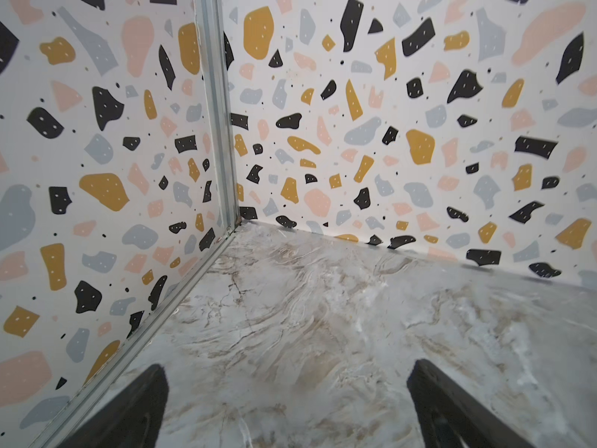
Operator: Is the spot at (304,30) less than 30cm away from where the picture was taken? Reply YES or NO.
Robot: NO
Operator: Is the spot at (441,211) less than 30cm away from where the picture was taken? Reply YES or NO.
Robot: NO
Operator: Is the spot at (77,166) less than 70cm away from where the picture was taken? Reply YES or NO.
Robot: YES
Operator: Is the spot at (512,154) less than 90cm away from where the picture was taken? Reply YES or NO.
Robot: YES
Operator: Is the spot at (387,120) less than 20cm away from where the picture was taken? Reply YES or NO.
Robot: NO
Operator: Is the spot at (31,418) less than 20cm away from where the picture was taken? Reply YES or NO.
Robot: NO
